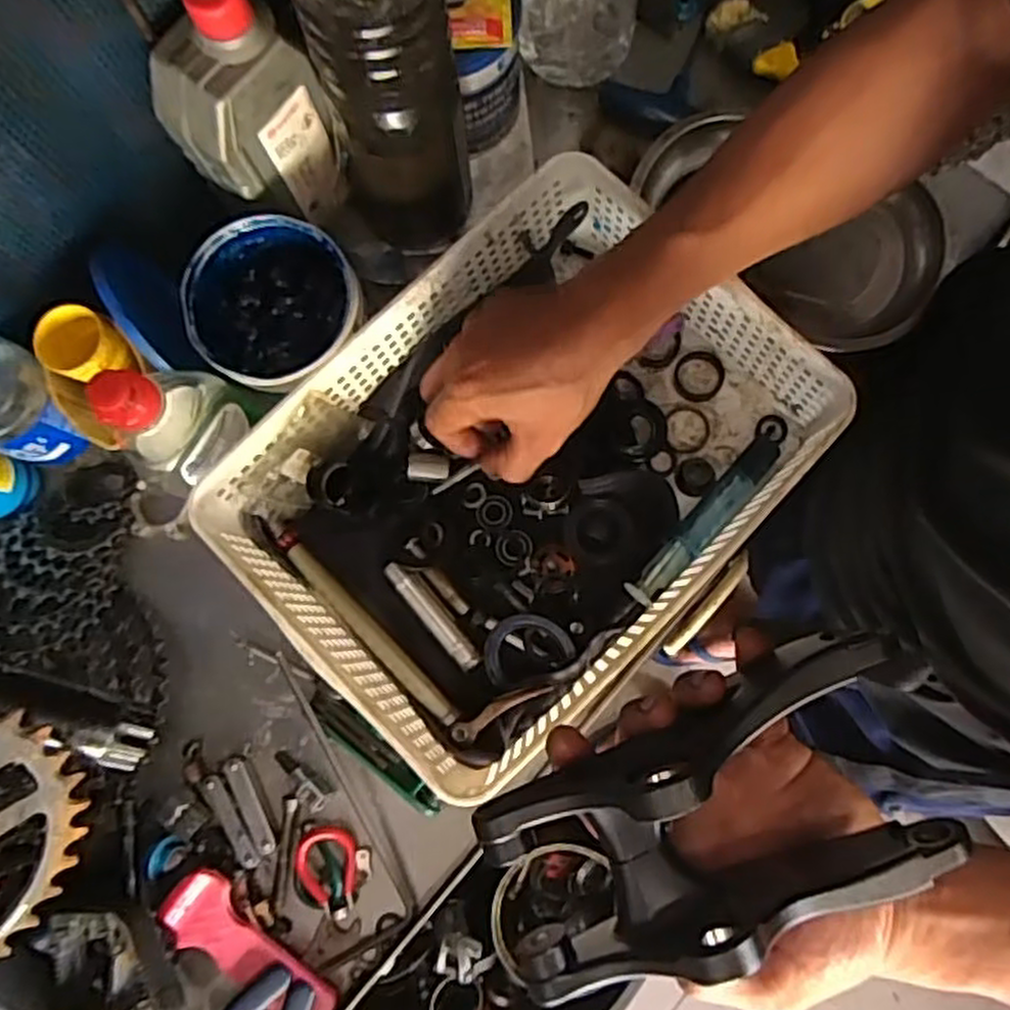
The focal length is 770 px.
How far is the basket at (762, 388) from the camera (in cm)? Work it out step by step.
Edges: (326, 686), (743, 282)
Real size parallel to the image plane ≈ 36.7 cm
Apparent size = sqrt((743 - 326)^2 + (686 - 282)^2) = 581 px
Distance = focal length * real size / apparent size = 770 * 36.7 / 581 = 48.6 cm
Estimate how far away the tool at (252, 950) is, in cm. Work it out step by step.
Edges: (194, 870), (330, 1009)
Real size parallel to the image plane ≈ 11.7 cm
Apparent size = sqrt((330 - 194)^2 + (1009 - 870)^2) = 194 px
Distance = focal length * real size / apparent size = 770 * 11.7 / 194 = 46.4 cm
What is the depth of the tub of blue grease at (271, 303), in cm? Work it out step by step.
Edges: (179, 301), (363, 301)
Real size parallel to the image plane ≈ 11.7 cm
Apparent size = 363 - 179 = 184 px
Distance = focal length * real size / apparent size = 770 * 11.7 / 184 = 49.0 cm
